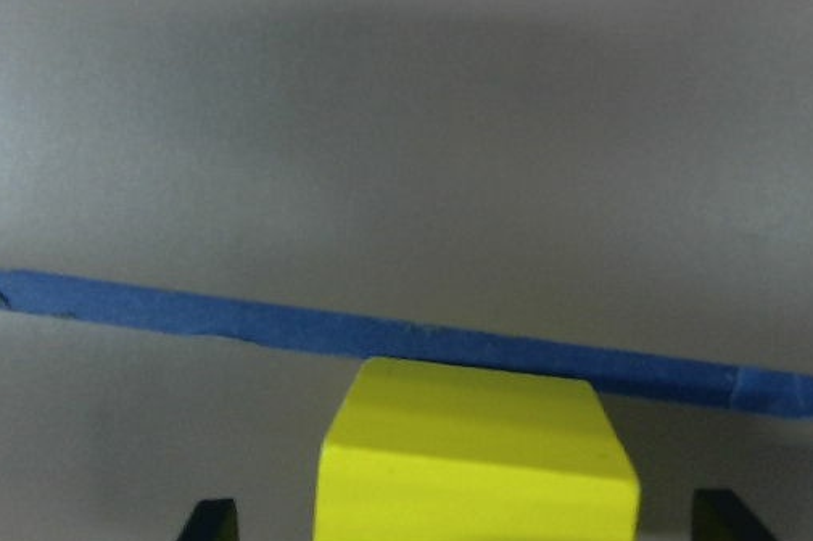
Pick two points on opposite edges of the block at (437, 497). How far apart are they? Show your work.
Physical size ≈ 4.9 cm
Edge pixels: (318, 491), (636, 508)
Size in the image = sqrt((636 - 318)^2 + (508 - 491)^2) = 318 px
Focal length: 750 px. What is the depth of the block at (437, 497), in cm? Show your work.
Distance = focal length * physical size / size in the image = 750 * 4.9 / 318 = 11.6 cm
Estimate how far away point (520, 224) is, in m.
0.16
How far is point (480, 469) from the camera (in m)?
0.12
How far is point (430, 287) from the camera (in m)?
0.17
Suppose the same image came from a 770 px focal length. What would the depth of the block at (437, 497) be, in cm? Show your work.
Distance = focal length * physical size / size in the image = 770 * 4.9 / 318 = 11.9 cm
